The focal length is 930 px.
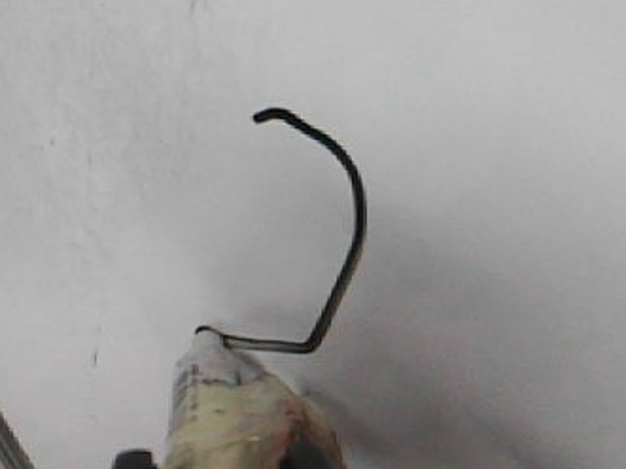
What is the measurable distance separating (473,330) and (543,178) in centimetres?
2.9

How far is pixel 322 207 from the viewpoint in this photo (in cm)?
18.6

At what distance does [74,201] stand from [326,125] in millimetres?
76

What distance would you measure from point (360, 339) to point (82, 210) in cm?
8.2

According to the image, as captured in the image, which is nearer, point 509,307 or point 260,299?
point 509,307

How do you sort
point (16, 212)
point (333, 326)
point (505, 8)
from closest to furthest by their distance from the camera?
point (505, 8) < point (333, 326) < point (16, 212)

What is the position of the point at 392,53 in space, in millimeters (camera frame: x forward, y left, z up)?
(175, -14, 33)

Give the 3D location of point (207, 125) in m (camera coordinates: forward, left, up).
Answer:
(0.201, 0.023, 0.024)

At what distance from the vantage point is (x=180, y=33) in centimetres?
20.3

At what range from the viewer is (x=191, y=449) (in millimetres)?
150

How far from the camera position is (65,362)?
0.235 m

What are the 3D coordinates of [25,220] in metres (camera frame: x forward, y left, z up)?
(0.238, 0.075, 0.004)

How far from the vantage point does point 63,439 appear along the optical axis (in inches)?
9.40

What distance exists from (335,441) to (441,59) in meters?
0.076

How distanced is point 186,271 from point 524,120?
0.083m

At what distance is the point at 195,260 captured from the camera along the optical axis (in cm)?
20.6

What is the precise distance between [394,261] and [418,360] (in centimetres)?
1.9

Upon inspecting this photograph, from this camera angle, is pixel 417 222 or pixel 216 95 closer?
pixel 417 222

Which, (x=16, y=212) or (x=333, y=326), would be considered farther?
(x=16, y=212)

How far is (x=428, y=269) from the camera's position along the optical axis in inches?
6.88

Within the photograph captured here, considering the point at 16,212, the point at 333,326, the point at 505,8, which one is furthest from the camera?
the point at 16,212

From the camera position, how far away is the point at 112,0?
21.3 cm

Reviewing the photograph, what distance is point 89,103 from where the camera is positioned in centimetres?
22.1
